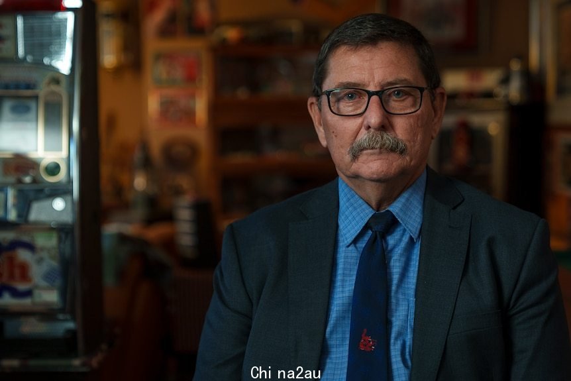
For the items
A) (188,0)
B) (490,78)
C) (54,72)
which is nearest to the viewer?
(54,72)

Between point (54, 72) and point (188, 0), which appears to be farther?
point (188, 0)

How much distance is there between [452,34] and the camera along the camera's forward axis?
5.16 m

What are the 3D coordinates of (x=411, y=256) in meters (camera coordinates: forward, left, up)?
(1.41, -0.26, -0.14)

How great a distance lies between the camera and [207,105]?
16.8ft

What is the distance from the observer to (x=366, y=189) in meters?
1.44

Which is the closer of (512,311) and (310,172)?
(512,311)

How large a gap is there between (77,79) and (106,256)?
1.06 m

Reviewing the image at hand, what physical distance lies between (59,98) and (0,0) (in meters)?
0.45

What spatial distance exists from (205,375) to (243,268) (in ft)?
0.80

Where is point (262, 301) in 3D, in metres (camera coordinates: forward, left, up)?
(1.43, 0.05, -0.23)

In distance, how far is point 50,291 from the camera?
2273mm

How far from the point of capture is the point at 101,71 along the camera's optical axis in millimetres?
6438

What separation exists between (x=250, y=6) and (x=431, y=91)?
4.31 metres

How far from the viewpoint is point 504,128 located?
4543mm

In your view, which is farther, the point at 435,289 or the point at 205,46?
the point at 205,46

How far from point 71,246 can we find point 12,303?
0.99 feet

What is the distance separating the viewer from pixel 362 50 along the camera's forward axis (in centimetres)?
135

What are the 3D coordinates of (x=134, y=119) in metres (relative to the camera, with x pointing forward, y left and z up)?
(6.47, 1.45, 0.68)

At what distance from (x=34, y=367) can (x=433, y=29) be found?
3.97 m

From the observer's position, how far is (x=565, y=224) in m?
4.39

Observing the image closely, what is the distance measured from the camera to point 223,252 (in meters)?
1.50

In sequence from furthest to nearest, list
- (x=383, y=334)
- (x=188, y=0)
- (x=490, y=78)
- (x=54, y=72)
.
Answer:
1. (x=188, y=0)
2. (x=490, y=78)
3. (x=54, y=72)
4. (x=383, y=334)
